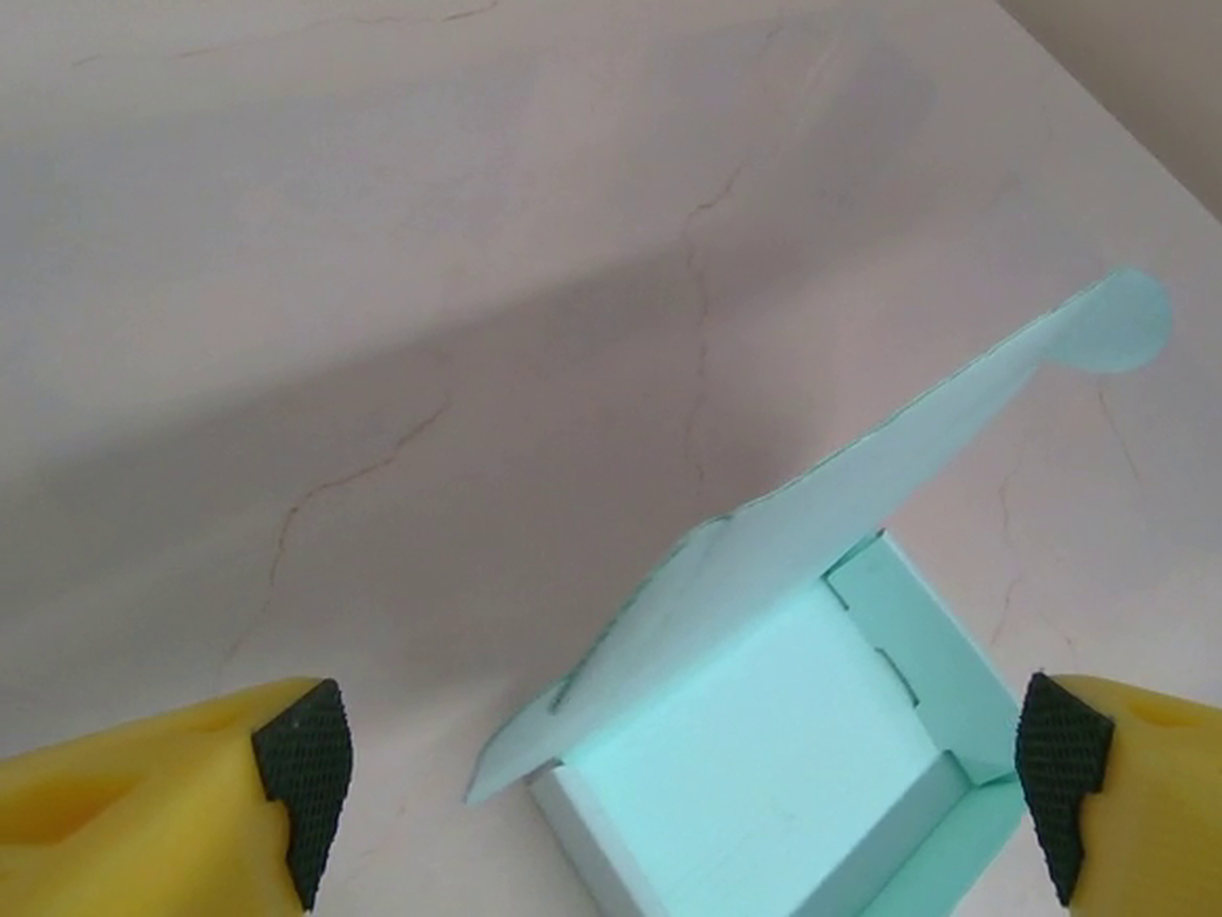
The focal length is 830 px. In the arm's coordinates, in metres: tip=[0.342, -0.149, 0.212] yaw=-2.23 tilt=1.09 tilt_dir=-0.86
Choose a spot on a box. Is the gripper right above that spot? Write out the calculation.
Box: at (779, 752)
Going straight down, the gripper lands at: (460, 878)
Gap right in the picture: about 0.108 m
Gap up in the picture: about 0.043 m
Picture right, in the arm's axes = (cos(yaw), sin(yaw)) = (cos(-2.23), sin(-2.23)) = (-0.612, -0.790)
Picture up, in the arm's axes = (-sin(yaw), cos(yaw)) = (0.790, -0.612)
Move = gap right * picture right + gap up * picture up = 0.108 * (-0.612, -0.790) + 0.043 * (0.790, -0.612) = (-0.032, -0.112) m
Goal = tip + move = (0.342, -0.149) + (-0.032, -0.112) = (0.310, -0.261) m
Distance to move = sqrt((-0.032)^2 + (-0.112)^2) = 0.116 m
Lined up (within 0.02 m)? 0.116 >= 0.02, so no
